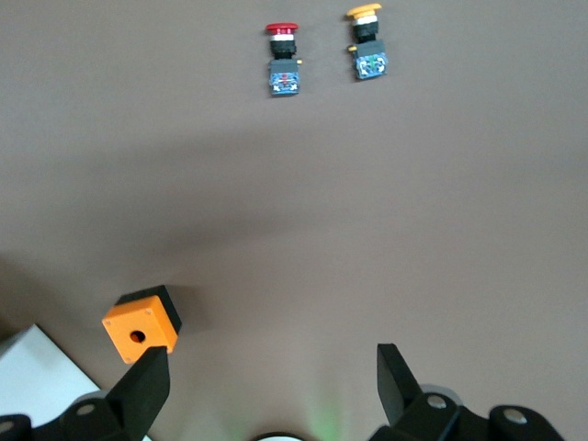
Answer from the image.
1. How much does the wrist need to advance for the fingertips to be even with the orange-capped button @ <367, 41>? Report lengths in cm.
Close to 28.0 centimetres.
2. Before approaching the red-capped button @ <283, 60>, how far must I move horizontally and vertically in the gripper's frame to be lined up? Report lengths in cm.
The gripper should go 0.1 centimetres to the left and 21.7 centimetres up.
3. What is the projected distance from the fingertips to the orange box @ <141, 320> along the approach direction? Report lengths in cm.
That'd be 30.6 centimetres.
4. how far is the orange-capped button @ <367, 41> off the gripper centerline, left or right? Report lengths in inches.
Looks like 3.8 inches to the right.
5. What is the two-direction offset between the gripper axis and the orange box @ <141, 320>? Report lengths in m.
In the tool frame, pointing the fingers straight at the orange box @ <141, 320> calls for a shift of 0.196 metres to the left and 0.109 metres down.
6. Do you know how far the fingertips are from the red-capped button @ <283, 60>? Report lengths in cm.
34.9 centimetres away.
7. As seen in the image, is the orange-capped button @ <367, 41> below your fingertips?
No.
